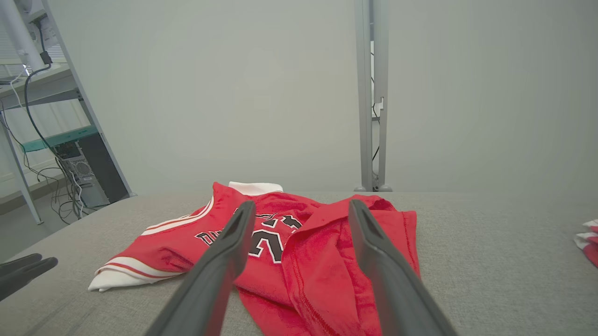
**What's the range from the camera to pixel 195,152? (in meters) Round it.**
0.82 m or so.

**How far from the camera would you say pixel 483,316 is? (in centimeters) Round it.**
19 cm, roughly.

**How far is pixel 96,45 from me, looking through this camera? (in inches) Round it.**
About 28 in from the camera.

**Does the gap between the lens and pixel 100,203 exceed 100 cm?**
Yes.

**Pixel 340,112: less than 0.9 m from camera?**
Yes.

